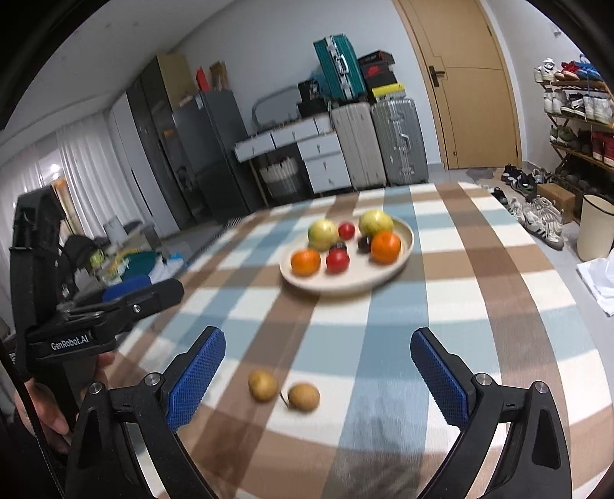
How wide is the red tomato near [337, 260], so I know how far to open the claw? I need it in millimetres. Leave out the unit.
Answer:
28
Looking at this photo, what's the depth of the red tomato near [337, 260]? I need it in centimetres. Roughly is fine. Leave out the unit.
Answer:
28
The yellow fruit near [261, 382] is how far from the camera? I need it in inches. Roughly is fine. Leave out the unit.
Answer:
7
